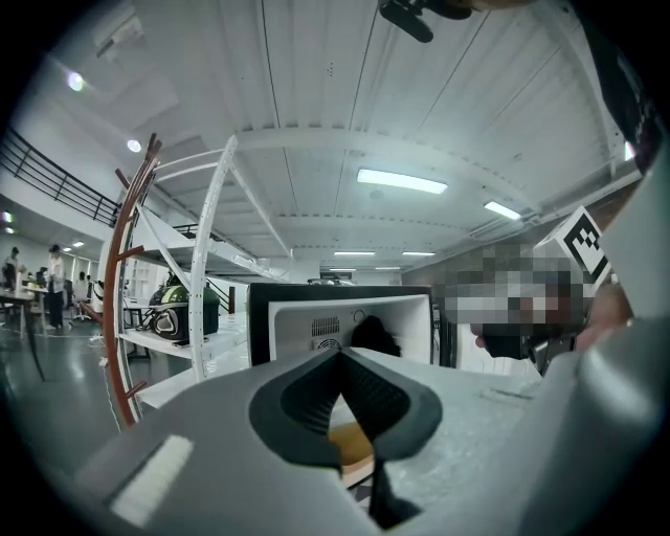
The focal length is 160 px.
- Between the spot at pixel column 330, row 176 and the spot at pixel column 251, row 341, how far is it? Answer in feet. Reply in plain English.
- roughly 7.7 ft
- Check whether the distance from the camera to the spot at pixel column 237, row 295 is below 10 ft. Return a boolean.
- false
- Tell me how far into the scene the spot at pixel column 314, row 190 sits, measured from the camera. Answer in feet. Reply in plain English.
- Depth: 7.7 ft.
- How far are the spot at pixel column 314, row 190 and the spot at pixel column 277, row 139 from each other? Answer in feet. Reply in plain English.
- Around 3.6 ft.
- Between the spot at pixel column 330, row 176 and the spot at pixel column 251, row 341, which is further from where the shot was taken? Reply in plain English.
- That would be the spot at pixel column 330, row 176.
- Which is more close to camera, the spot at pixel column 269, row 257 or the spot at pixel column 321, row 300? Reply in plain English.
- Closer: the spot at pixel column 321, row 300
